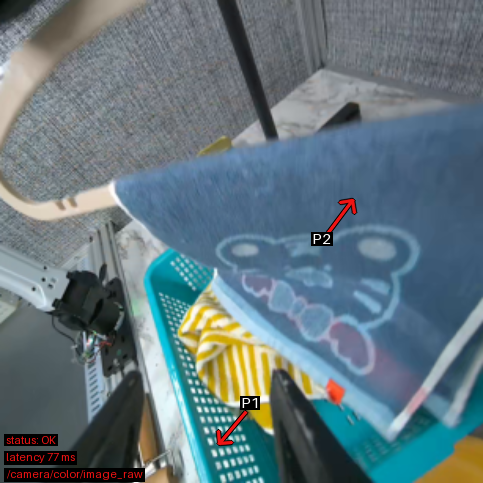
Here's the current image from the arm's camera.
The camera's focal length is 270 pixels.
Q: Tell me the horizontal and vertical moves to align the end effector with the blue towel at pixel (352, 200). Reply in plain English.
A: 7.7 centimeters to the right and 3.9 centimeters up in the gripper's own frame.
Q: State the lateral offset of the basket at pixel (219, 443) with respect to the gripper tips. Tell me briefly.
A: My estimate is 1.2 centimeters to the right.
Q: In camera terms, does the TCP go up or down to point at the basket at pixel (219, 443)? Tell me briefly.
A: Down, in the camera frame.
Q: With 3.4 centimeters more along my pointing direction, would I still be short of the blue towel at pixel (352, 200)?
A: yes
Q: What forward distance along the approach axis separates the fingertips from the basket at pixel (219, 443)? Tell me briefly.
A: Still 10.9 centimeters.
